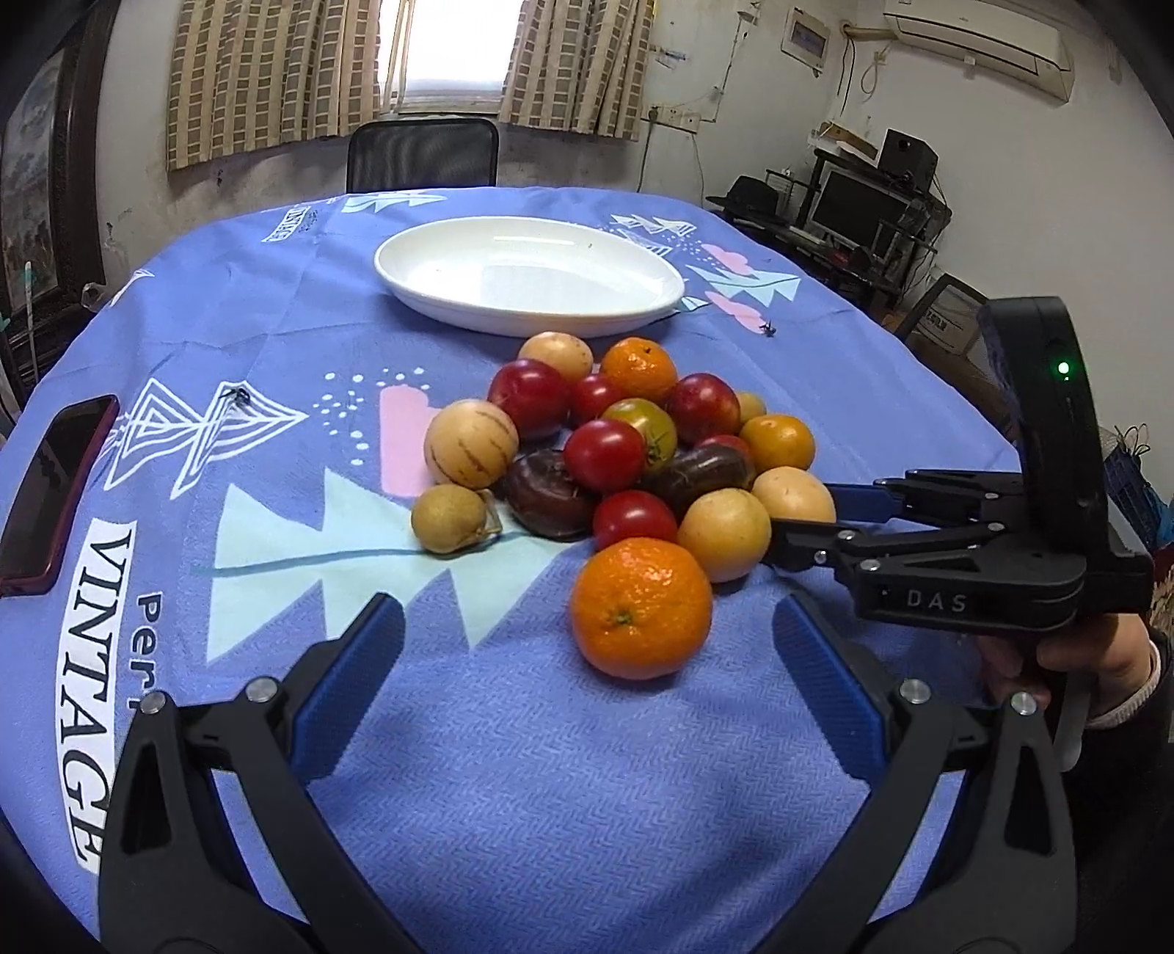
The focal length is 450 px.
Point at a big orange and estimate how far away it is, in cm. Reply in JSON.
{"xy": [642, 601], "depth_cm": 12.6}
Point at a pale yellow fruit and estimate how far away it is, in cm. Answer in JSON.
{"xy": [723, 531], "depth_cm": 15.8}
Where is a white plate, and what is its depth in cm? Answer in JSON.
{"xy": [486, 273], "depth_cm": 36.8}
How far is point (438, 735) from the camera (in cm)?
11.5
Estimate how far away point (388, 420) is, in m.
0.219
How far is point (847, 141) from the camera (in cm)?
120.1
